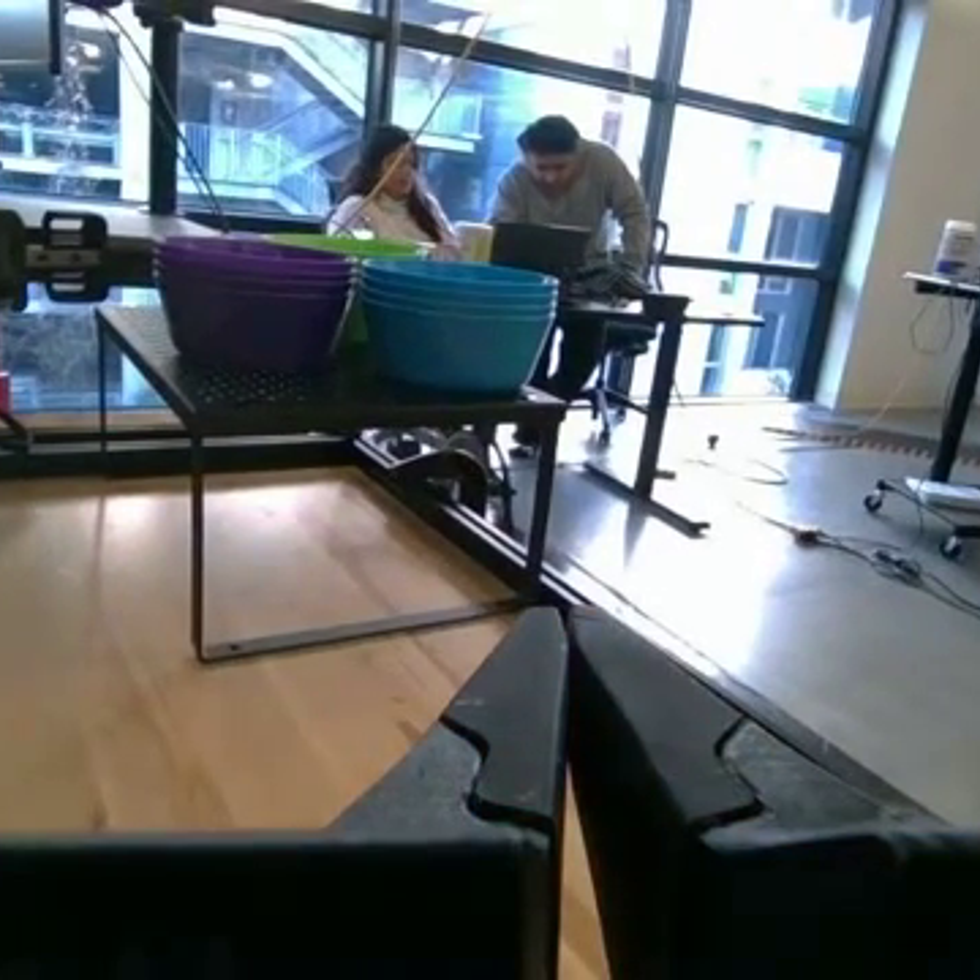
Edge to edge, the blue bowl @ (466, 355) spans 1.6 in.
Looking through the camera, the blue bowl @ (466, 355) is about 19.7 in away.
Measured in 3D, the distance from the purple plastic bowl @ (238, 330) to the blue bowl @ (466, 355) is 5.2 in.
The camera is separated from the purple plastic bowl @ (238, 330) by 19.8 in.
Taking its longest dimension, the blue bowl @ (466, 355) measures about 3.8 in.
